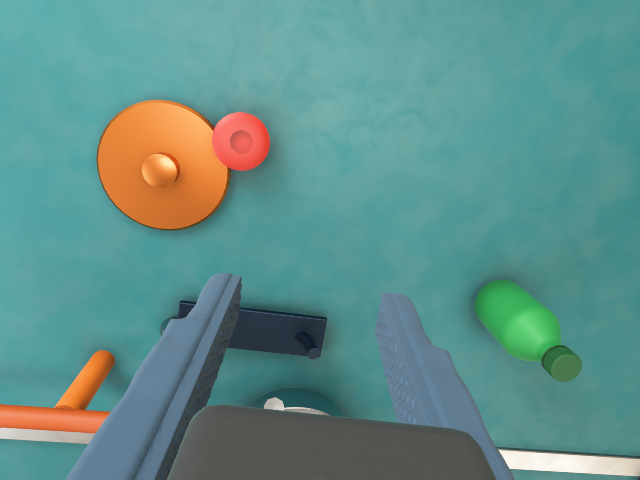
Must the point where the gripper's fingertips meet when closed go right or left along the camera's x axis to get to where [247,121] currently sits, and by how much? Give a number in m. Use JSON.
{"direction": "left", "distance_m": 0.071}

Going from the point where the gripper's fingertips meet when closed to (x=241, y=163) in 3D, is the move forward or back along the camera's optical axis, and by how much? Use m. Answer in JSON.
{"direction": "forward", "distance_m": 0.306}

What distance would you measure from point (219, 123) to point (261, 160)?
5.7 centimetres

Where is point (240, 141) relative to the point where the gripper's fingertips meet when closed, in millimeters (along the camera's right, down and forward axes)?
(-80, -127, 304)

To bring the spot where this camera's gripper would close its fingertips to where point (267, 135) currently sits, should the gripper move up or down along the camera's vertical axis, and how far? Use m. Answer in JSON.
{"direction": "up", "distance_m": 0.134}

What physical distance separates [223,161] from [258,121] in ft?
0.182

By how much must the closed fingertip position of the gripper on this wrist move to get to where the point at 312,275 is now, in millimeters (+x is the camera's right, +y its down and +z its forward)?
(-5, 20, 385)

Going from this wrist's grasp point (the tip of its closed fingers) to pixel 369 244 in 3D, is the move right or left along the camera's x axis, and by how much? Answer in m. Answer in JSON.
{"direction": "right", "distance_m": 0.064}

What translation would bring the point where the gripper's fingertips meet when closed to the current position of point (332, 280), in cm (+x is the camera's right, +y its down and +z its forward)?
(1.9, 2.6, 38.9)

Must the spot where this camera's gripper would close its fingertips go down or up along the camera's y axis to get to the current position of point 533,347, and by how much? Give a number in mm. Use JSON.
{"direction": "down", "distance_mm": 89}

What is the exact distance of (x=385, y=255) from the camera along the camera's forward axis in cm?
55.1

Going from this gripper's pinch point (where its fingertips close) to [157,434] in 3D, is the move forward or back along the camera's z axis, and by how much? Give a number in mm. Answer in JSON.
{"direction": "back", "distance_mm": 82}

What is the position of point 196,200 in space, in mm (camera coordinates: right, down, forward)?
(-139, -44, 504)

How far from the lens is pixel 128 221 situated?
514 mm

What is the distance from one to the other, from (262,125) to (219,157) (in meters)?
0.056

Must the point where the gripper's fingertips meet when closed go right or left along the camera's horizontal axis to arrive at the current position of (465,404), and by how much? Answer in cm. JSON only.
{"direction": "right", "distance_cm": 3.8}

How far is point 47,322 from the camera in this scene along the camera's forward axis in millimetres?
545

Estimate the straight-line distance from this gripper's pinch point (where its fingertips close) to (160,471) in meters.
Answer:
0.093

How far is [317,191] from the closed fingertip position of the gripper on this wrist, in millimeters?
362

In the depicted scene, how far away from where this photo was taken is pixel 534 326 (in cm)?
47.8
